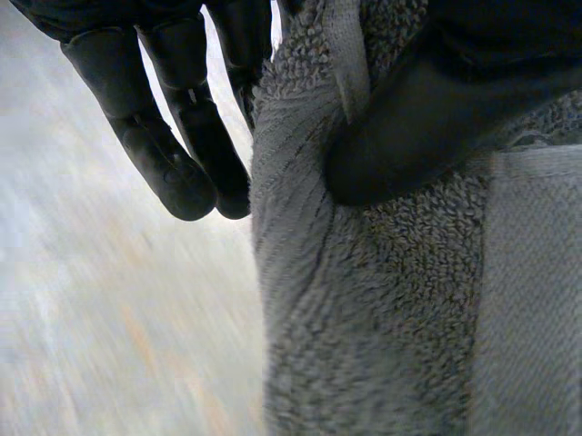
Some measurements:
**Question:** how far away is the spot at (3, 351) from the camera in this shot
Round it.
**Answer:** 52 cm

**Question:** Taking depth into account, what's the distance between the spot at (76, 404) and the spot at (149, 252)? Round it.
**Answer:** 23 cm

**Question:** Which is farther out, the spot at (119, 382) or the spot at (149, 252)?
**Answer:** the spot at (149, 252)

